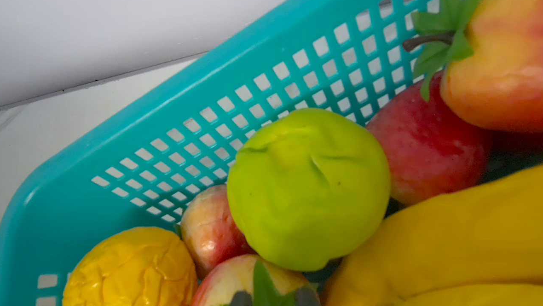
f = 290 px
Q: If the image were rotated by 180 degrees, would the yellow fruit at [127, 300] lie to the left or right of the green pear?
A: right
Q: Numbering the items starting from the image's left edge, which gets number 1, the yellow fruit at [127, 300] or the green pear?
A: the yellow fruit
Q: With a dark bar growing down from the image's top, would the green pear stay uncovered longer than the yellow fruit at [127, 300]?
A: no
